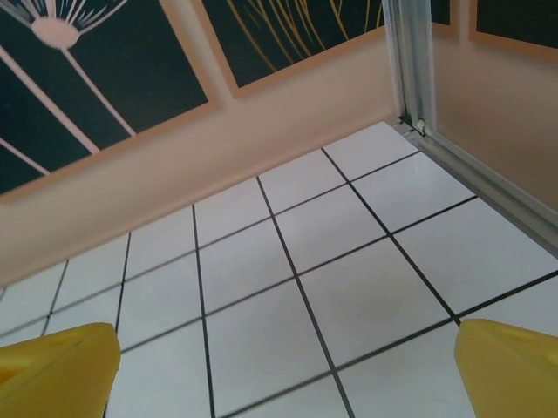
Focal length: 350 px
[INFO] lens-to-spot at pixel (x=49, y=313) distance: 42 centimetres
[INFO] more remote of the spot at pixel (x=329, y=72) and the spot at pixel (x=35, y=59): the spot at pixel (x=329, y=72)
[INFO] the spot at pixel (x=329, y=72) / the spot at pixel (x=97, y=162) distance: 34 centimetres
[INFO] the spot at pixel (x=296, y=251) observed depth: 36 centimetres
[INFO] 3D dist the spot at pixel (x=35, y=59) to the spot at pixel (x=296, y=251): 36 centimetres
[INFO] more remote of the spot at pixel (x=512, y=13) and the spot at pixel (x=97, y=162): the spot at pixel (x=97, y=162)
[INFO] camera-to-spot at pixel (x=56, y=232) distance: 50 centimetres
